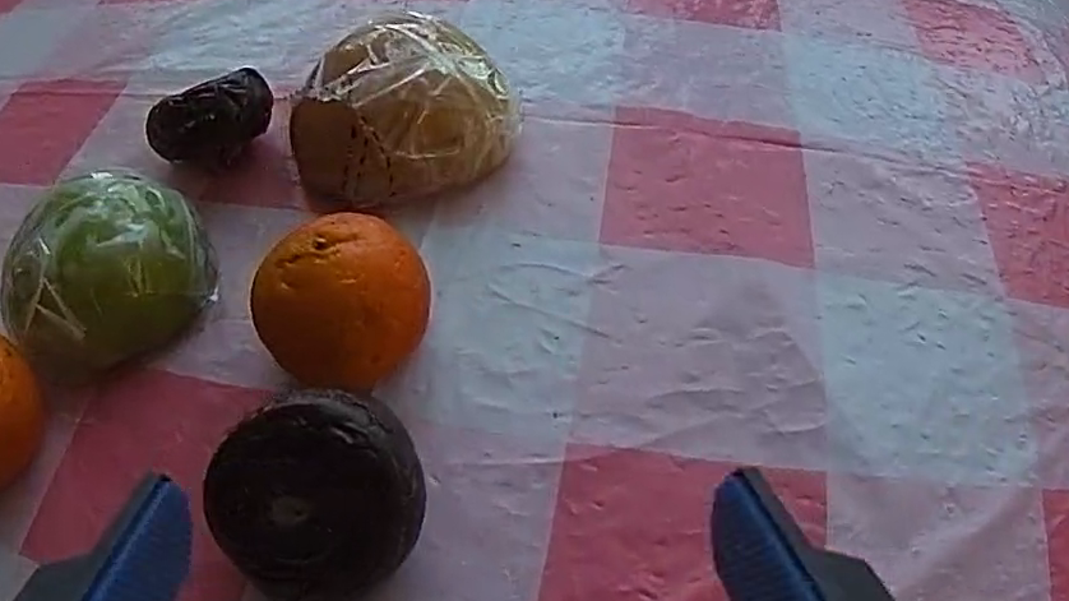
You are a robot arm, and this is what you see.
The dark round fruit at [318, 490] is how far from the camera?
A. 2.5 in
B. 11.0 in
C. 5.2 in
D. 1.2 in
C
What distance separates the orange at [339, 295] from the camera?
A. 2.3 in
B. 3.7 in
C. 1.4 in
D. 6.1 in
D
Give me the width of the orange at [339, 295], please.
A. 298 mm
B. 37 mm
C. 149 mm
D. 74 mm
B
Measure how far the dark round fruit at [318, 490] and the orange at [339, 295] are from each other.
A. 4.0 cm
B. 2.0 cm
A
